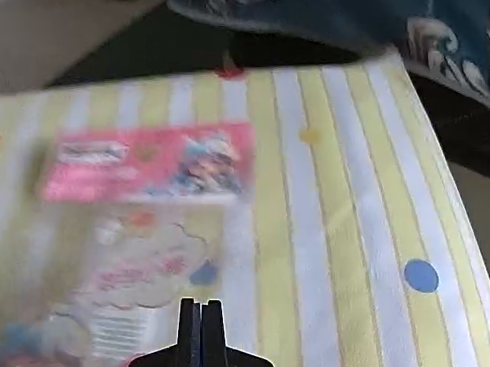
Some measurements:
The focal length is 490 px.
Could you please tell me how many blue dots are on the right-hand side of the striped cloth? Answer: There is one blue dot on the right-hand side of the cloth.
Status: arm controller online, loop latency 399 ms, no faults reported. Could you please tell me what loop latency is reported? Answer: The reported loop latency is 399 ms.
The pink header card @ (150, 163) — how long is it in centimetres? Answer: 9.4 centimetres.
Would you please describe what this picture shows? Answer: A blurry view from above a dark gripper shows a clear package with a pink top lying on a yellow and white striped cloth with colored dots.
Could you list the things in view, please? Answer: In view are a striped cloth with colored dots, a clear package with a pink printed top, a dark gripper tip, and a dark blue patterned fabric at the top right.
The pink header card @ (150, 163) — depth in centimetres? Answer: 20.8 centimetres.
